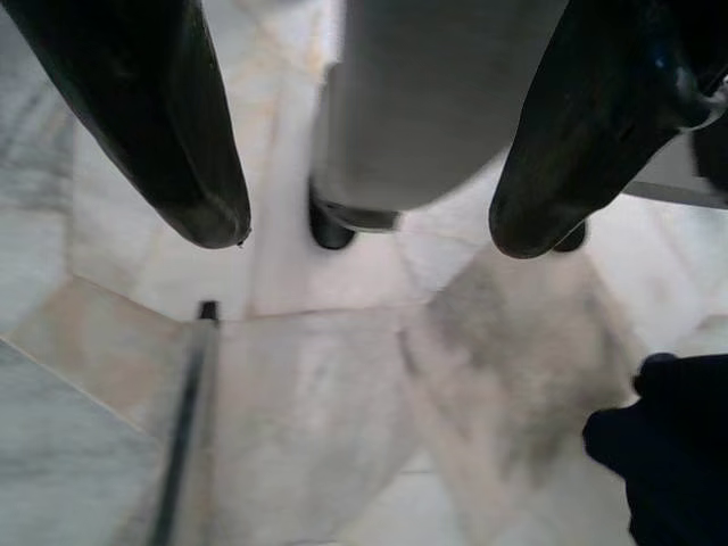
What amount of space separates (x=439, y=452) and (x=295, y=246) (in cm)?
33.4

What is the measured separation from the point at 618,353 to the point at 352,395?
38.3 cm

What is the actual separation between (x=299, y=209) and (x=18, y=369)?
388 millimetres

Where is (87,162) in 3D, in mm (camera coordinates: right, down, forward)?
(-342, -150, 561)

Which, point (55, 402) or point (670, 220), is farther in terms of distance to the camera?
point (670, 220)

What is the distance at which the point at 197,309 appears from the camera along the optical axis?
1.868 feet

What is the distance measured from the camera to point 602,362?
63.9 cm

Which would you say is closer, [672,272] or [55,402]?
[55,402]

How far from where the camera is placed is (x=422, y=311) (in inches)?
24.05

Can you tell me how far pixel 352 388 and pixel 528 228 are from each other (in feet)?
1.738

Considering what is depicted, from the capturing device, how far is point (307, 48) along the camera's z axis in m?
0.595

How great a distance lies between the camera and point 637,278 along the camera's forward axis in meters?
0.649

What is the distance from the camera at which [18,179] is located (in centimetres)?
55.1

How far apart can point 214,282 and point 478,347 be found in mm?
358

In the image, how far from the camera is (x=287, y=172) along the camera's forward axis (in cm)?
58.8

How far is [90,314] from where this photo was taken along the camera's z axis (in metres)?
0.554

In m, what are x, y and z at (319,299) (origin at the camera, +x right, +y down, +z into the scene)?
(-0.057, 0.022, 0.592)

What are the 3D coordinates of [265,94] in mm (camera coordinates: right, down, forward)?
(-125, -243, 585)

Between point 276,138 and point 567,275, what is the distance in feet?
1.438

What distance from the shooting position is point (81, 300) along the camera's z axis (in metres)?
0.554
